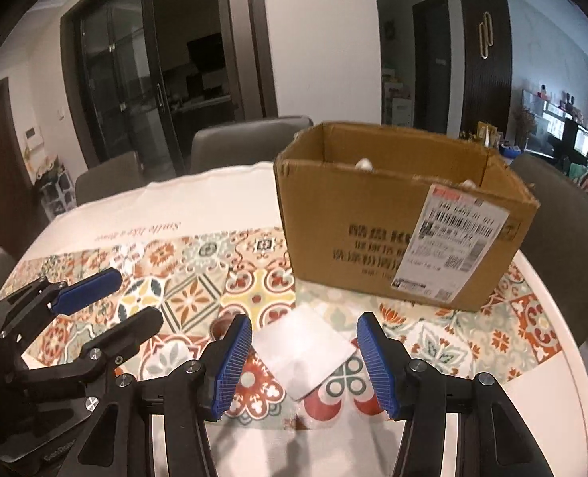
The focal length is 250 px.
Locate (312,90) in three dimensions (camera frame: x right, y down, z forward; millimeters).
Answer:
(92, -803, 1157)

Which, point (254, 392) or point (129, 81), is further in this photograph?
point (129, 81)

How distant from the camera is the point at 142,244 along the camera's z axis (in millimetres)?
400

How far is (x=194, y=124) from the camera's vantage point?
2978mm

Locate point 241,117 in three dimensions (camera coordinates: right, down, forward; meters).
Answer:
(-0.359, -0.816, 1.491)

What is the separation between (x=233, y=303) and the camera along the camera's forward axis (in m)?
0.273

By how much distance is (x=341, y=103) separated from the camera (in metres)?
1.193

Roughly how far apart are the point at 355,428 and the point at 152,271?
341 millimetres

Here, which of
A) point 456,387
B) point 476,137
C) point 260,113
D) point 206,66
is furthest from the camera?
point 206,66

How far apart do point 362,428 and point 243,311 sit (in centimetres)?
17.5

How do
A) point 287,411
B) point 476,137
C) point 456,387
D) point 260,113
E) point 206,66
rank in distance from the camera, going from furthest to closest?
point 206,66
point 476,137
point 260,113
point 287,411
point 456,387

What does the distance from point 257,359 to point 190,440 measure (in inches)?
7.26

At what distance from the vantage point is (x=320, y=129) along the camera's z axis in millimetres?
291

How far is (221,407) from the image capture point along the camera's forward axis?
0.066 m

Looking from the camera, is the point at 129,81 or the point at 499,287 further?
the point at 129,81

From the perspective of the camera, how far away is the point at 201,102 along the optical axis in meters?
2.839

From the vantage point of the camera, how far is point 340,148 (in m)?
0.306

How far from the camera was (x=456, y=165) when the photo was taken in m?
0.251

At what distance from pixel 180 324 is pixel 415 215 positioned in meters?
0.269

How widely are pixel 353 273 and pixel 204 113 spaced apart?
11.266 feet

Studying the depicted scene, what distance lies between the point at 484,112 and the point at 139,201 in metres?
2.803

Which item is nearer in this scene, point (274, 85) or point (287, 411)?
point (287, 411)

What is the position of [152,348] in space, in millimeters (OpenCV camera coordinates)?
(-165, 124, 229)
